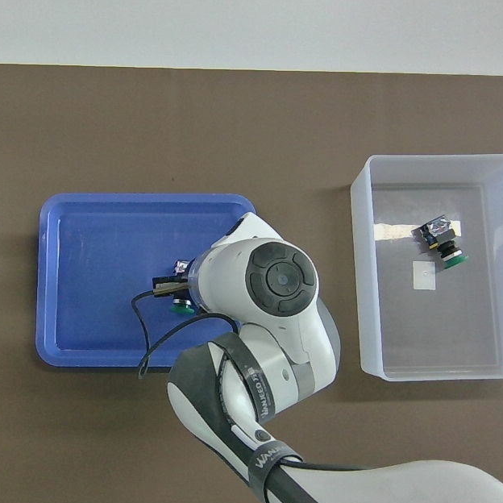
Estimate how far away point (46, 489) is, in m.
0.834
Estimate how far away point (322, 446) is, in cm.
85.1
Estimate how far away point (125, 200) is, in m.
0.873
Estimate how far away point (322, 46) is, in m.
0.941
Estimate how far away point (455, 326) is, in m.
0.877
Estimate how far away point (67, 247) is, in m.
0.887
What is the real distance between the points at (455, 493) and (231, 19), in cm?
82.9
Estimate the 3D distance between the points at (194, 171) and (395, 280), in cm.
36.8
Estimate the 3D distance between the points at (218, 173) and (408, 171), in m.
0.306
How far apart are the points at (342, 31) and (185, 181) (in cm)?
38.0
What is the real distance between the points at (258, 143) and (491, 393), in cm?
54.0
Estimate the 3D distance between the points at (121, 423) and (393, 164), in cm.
59.6
